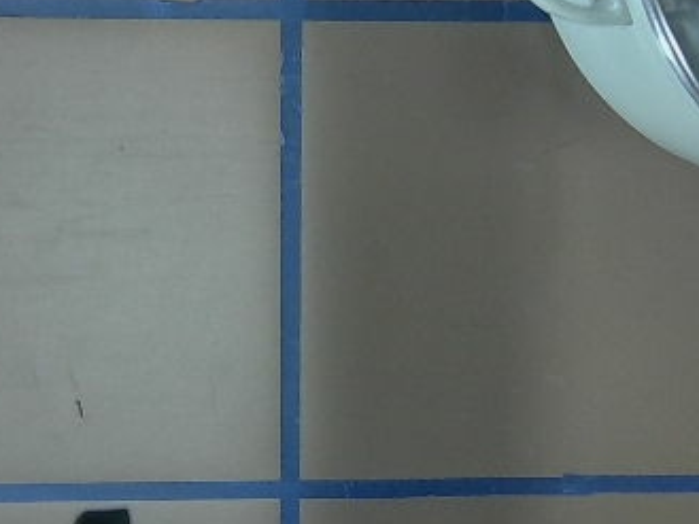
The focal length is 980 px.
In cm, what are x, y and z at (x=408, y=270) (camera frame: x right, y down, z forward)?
(2.8, 0.4, 47.3)

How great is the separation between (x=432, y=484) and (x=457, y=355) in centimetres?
6.9

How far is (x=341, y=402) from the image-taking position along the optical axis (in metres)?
0.491

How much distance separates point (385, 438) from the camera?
0.497 meters

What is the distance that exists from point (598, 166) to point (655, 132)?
0.084 meters

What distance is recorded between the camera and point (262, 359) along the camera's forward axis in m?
0.483

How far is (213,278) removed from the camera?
1.544 ft

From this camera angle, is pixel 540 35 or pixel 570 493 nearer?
pixel 540 35

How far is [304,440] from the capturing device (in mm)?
496

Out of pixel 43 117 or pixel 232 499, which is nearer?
pixel 43 117

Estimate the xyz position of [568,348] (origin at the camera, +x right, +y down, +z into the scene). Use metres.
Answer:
(0.107, 0.042, 0.487)

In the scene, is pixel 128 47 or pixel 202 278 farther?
pixel 202 278

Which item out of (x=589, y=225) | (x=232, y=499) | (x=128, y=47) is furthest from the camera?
(x=232, y=499)

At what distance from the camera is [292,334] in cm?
48.0

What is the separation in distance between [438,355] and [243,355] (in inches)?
3.74

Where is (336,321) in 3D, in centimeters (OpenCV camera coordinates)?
(-0.6, 2.8, 47.9)

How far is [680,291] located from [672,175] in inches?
2.31

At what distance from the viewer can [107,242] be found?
1.521 feet

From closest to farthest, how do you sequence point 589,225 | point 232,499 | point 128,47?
point 128,47, point 589,225, point 232,499

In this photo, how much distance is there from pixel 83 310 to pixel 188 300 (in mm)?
50

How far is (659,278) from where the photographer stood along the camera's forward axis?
0.479 m

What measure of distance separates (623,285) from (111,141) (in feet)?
0.831

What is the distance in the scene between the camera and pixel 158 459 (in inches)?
19.52
